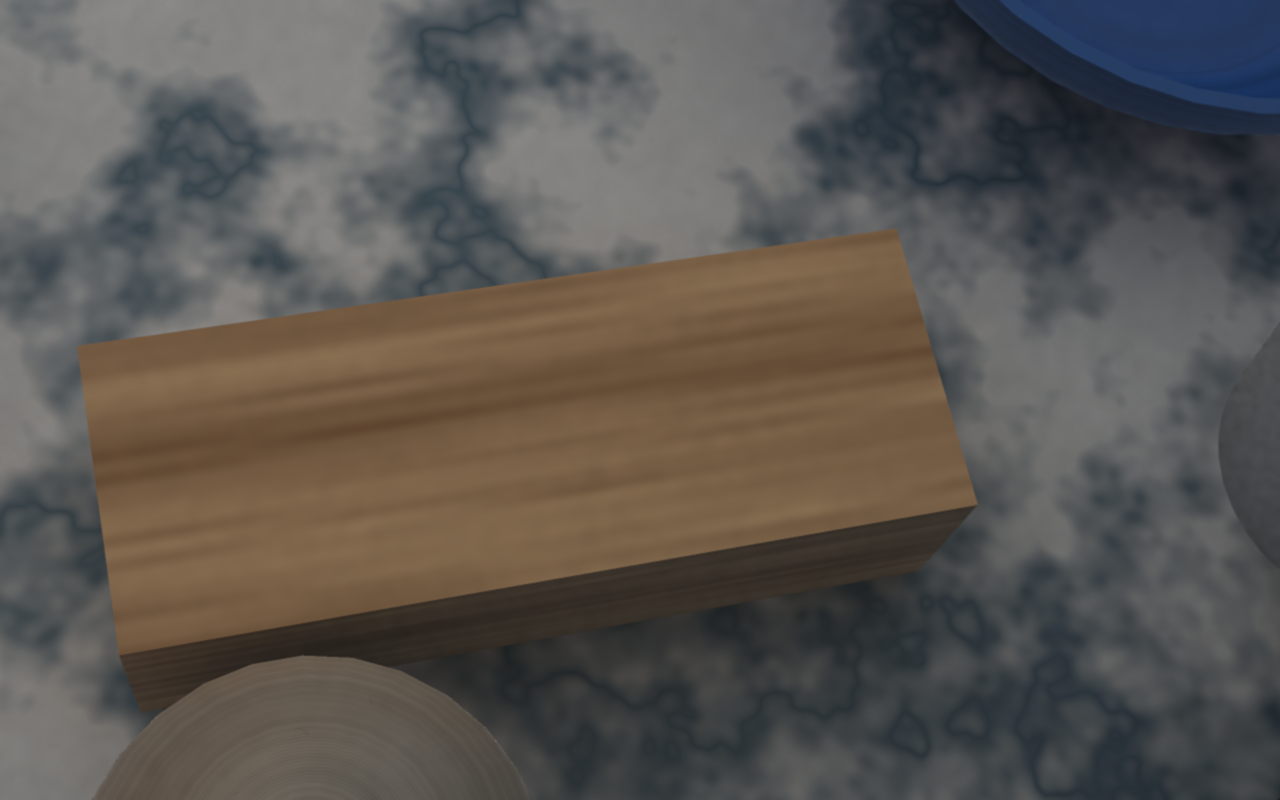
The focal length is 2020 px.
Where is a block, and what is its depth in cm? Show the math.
Pixel: (518, 460)
Edge pixels: (102, 529), (948, 407)
Span in pixels = √((948 − 102)² + (529 − 407)²) = 855 px
Physical span ≈ 13.3 cm
Distance = focal length × physical span / span in pixels = 2020 × 13.3 / 855 = 31.4 cm
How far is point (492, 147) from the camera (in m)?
0.37
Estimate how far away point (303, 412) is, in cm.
30.9
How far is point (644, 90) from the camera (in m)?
0.38
